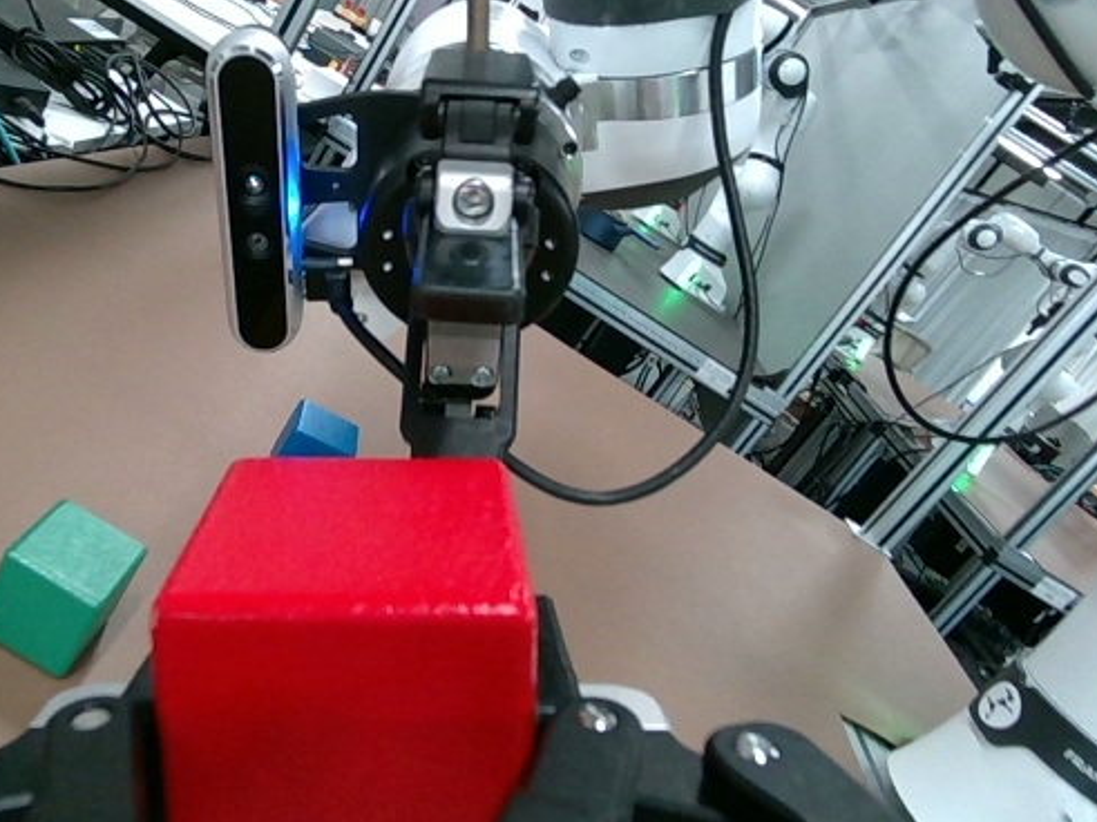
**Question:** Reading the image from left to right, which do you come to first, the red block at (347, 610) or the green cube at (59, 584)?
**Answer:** the green cube

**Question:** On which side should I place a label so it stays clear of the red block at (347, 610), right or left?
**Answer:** right

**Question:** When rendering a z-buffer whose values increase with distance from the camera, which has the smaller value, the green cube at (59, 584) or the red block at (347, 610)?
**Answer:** the red block

